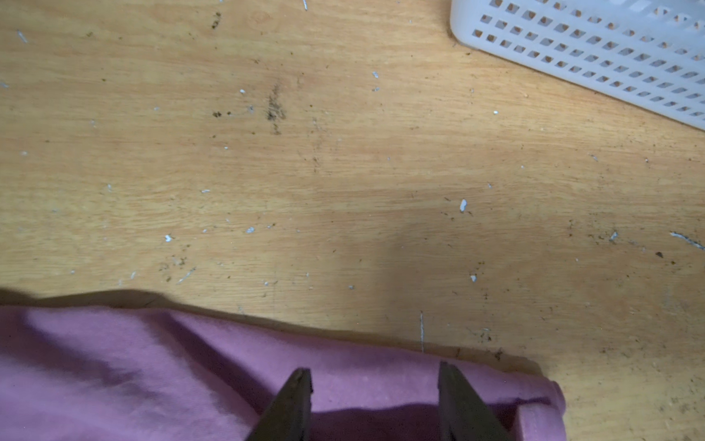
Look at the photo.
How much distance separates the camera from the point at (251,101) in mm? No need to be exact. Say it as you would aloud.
one hundred ninety-one millimetres

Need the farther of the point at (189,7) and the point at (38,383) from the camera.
the point at (189,7)

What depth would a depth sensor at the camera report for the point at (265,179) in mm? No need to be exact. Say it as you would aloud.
one hundred eighty millimetres

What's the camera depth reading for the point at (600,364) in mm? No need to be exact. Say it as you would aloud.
one hundred sixty-seven millimetres

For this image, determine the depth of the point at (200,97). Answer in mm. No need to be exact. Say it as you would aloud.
one hundred eighty-nine millimetres

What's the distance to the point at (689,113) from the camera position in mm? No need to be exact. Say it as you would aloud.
one hundred ninety-one millimetres

